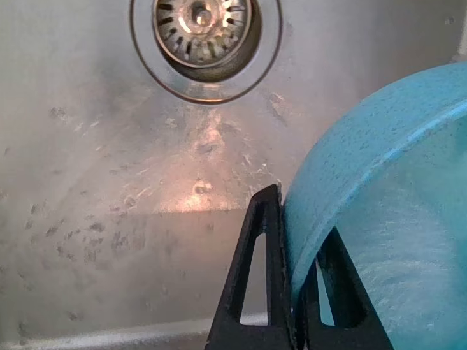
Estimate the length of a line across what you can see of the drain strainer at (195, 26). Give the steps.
Actual span ~ 7.2 cm
Edge pixels: (154, 26), (249, 26)
Apparent span = 249 - 154 = 95 px
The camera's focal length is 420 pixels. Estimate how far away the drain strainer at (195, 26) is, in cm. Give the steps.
Distance = focal length * actual span / apparent span = 420 * 7.2 / 95 = 31.8 cm
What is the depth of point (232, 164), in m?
0.361
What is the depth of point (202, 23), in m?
0.313
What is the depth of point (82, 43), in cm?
29.7
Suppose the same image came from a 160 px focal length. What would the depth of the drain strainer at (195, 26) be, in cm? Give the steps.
Distance = focal length * actual span / apparent span = 160 * 7.2 / 95 = 12.1 cm
